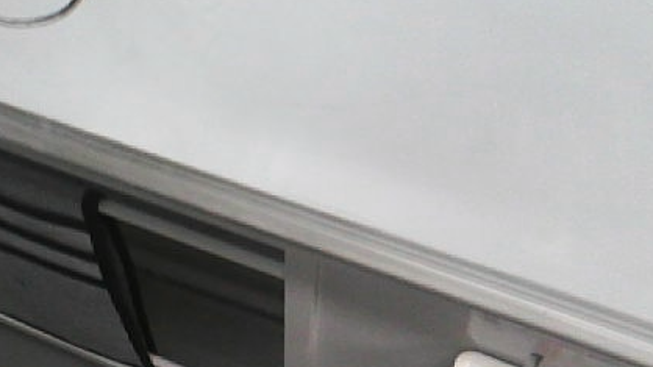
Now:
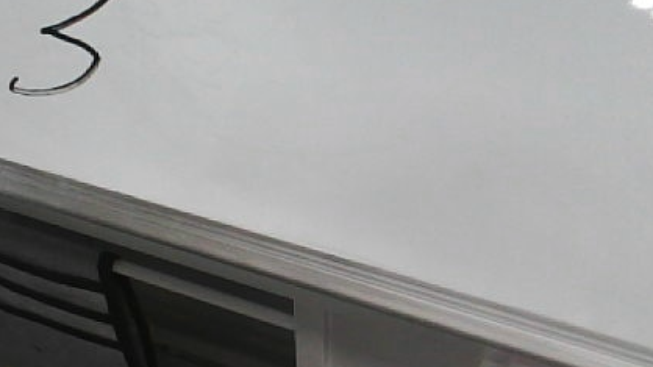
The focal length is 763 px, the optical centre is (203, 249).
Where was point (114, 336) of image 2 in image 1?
[99, 275]
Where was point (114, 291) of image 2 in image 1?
[99, 230]
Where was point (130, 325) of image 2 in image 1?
[115, 263]
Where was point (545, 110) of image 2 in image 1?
[566, 67]
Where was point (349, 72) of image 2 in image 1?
[356, 17]
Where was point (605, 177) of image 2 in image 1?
[623, 142]
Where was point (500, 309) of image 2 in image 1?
[501, 275]
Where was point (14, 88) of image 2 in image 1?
out of view
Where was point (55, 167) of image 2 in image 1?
[37, 105]
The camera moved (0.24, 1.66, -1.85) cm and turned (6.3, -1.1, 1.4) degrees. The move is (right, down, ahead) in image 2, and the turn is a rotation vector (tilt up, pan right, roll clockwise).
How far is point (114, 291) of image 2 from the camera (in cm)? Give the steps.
In image 1: (99, 230)
Lens distortion: small
Corrected for the turn = (99, 230) rotated by (-6.3, 1.1, -1.4) degrees = (114, 316)
Disparity in y = 316 - 291 = 25 px
Pixels from centre = 316 - 249 = 67 px
Depth = (focal length × move down - pixels from centre × move ahead) / disparity = (763 × 1.66 - 67 × (-1.85)) / 25 = (1266.58 - (-123.95)) / 25 = 1390.53 / 25 = 55.6 cm
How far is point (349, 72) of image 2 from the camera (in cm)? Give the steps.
In image 1: (356, 17)
Lens distortion: small
Corrected for the turn = (356, 17) rotated by (-6.3, 1.1, -1.4) degrees = (362, 102)
Disparity in y = 102 - 72 = 30 px
Pixels from centre = 102 - 249 = -147 px
Depth = (focal length × move down - pixels from centre × move ahead) / disparity = (763 × 1.66 - (-147) × (-1.85)) / 30 = (1266.58 - 271.95) / 30 = 994.63 / 30 = 33.2 cm
